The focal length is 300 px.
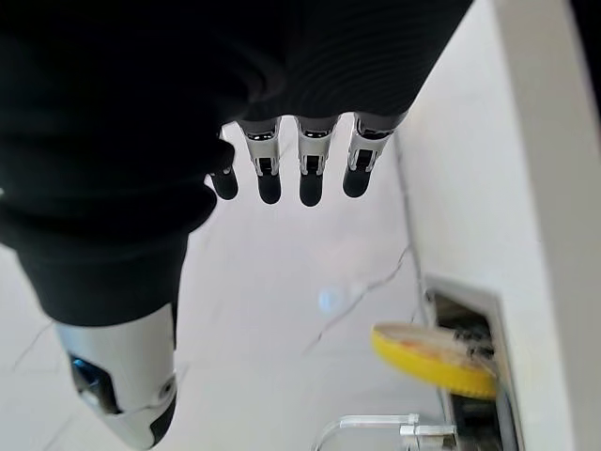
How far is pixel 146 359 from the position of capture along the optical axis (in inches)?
3.06

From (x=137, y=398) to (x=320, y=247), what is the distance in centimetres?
63.3

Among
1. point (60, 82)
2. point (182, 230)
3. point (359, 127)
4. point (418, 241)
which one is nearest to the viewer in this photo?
point (60, 82)

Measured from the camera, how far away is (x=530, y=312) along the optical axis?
239 mm

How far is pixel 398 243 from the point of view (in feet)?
2.198

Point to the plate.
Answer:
[434, 359]

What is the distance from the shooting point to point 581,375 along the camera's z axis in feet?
0.601

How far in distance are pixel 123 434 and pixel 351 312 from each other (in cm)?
62.2

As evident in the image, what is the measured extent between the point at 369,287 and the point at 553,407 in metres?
0.468

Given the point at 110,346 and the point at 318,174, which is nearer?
the point at 110,346

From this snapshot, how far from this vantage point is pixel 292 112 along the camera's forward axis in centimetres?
9.6

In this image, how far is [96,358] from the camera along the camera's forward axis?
0.240ft

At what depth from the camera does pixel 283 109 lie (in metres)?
0.094

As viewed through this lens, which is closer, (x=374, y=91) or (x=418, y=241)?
(x=374, y=91)

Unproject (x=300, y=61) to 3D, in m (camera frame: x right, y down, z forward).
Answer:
(0.003, -0.042, 0.070)

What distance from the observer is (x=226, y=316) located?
72.5 cm

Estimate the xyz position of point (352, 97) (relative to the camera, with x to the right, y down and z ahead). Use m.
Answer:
(0.019, -0.042, 0.086)

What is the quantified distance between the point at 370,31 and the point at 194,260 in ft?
2.443
